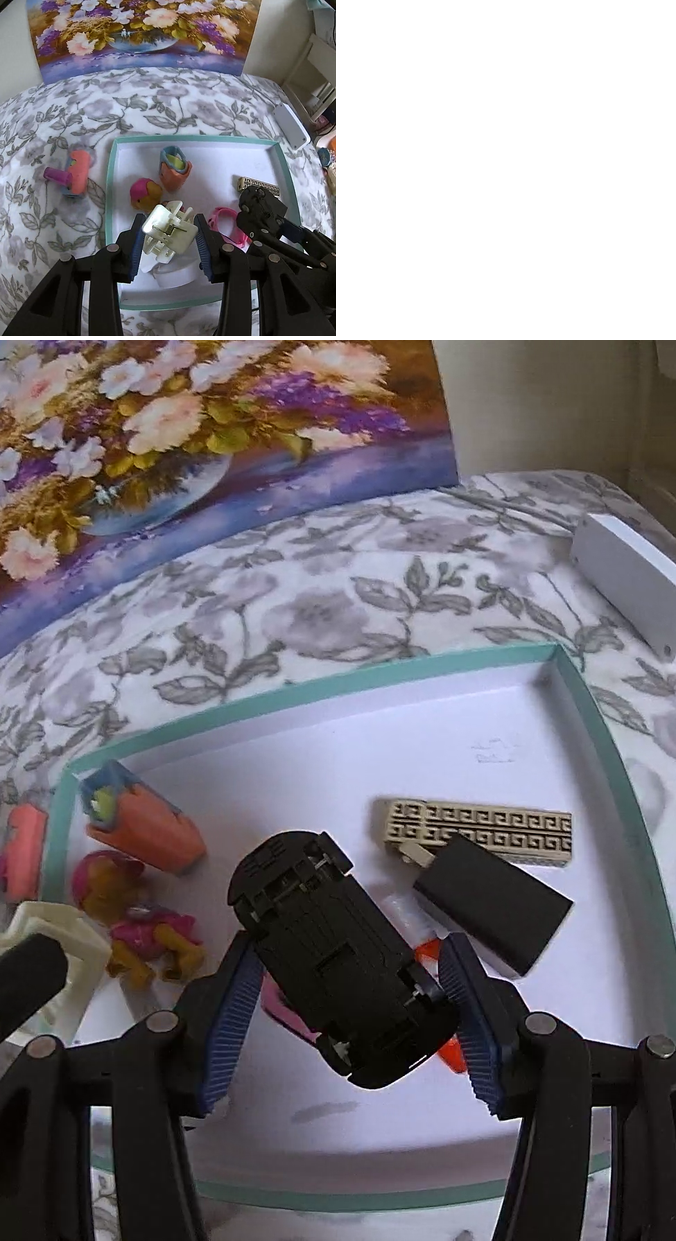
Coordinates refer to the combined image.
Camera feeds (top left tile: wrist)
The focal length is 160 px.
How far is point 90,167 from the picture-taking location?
8.88 inches

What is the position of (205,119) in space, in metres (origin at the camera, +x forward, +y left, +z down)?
(0.283, -0.071, -0.092)

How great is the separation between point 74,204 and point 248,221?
22.7 centimetres

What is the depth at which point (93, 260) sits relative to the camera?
0.198 feet

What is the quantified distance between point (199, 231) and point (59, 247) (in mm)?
205

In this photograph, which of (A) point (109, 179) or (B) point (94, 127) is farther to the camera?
(B) point (94, 127)

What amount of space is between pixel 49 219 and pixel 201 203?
0.759 ft

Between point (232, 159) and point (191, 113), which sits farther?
point (191, 113)

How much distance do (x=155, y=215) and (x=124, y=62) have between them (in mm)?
393

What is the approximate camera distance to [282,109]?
0.942ft

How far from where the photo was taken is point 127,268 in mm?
63

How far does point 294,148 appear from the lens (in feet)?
0.905

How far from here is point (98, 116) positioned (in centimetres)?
26.7

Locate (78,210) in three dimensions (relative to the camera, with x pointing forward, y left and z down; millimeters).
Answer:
(197, 129, 59)

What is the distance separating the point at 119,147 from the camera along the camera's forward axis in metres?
0.231

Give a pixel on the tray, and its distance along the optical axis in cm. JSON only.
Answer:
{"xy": [110, 181], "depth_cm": 19.3}

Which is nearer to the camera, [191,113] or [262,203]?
[262,203]

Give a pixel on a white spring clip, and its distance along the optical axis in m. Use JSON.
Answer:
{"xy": [169, 232], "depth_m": 0.105}

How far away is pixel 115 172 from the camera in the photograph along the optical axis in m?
0.215
